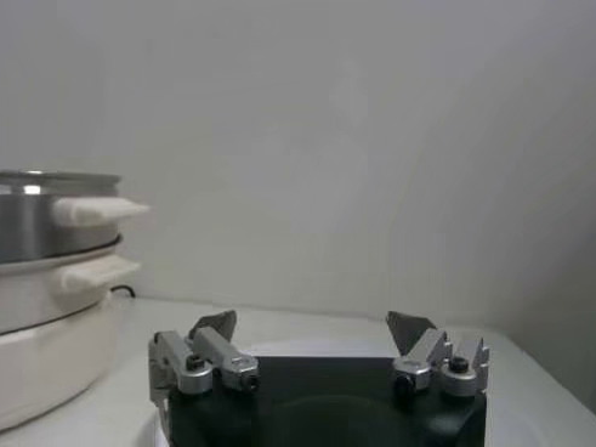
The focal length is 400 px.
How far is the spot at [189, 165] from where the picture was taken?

~69.7 centimeters

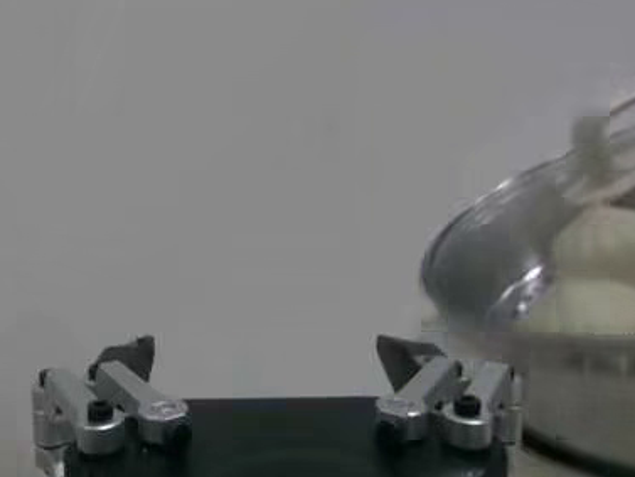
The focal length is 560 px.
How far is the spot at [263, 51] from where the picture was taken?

~57.6 centimeters

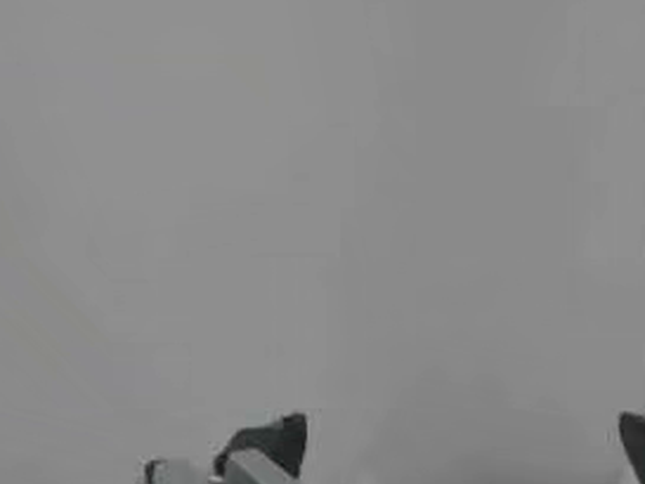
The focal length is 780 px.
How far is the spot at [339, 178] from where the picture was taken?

~68.4 centimeters

